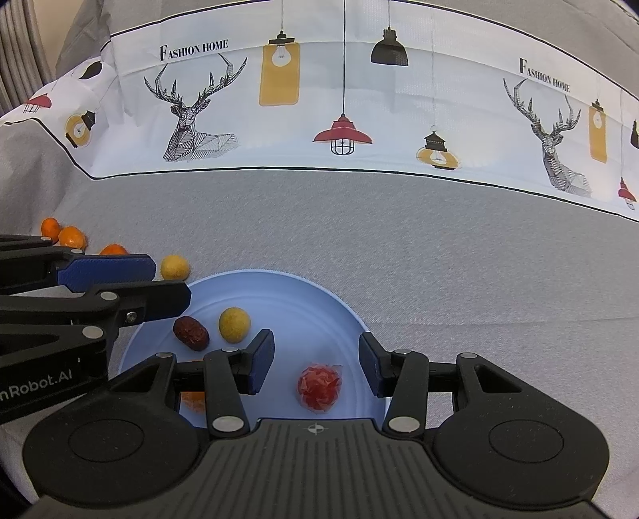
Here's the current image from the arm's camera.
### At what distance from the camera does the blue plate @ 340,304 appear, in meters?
0.225m.

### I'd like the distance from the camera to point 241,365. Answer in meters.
0.101m.

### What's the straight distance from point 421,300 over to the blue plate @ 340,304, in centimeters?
8.2cm.

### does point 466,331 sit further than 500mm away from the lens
Nope.

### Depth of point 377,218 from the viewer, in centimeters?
31.7cm.

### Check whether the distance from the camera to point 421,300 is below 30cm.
Yep.

